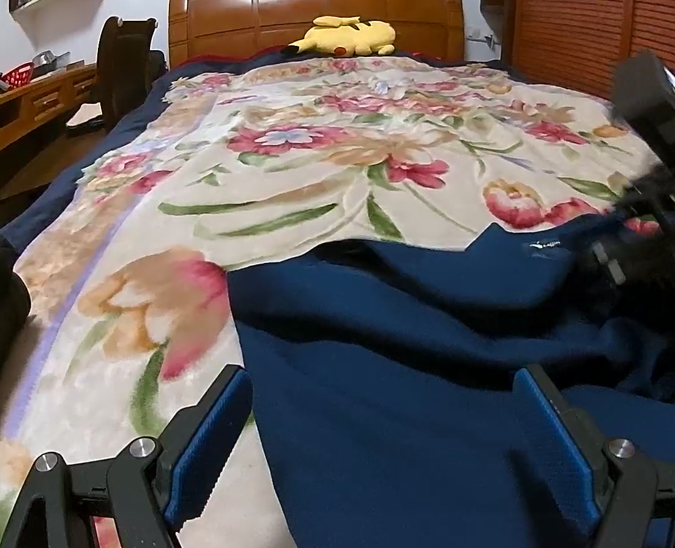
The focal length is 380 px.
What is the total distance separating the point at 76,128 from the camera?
100.5 cm

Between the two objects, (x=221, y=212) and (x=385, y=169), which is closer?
(x=221, y=212)

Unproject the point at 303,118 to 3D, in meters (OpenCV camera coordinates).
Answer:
(-0.067, -0.279, 0.642)

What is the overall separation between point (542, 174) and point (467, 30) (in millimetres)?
1564

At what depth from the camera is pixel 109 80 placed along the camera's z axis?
80.4 centimetres

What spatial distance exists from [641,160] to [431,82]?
649 millimetres

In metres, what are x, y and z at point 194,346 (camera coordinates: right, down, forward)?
(-0.087, 0.043, 0.214)

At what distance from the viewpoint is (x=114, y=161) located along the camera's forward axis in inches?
21.78

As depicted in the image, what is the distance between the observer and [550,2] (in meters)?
0.94

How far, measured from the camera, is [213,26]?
1.27 meters

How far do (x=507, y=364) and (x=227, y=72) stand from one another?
1375 mm

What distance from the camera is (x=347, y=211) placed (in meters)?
0.34

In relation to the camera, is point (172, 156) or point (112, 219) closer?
point (112, 219)

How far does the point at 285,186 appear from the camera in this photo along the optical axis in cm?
39.1

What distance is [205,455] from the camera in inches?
3.22

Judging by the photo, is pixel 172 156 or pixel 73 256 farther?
pixel 172 156

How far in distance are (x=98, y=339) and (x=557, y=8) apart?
152.4 cm

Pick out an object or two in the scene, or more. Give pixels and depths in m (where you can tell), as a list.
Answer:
- floral blanket [294,192]: 0.376 m
- dark blue garment [422,351]: 0.172 m
- wooden headboard [318,9]: 1.315 m
- yellow plush toy [346,37]: 1.234 m
- slatted wardrobe [667,15]
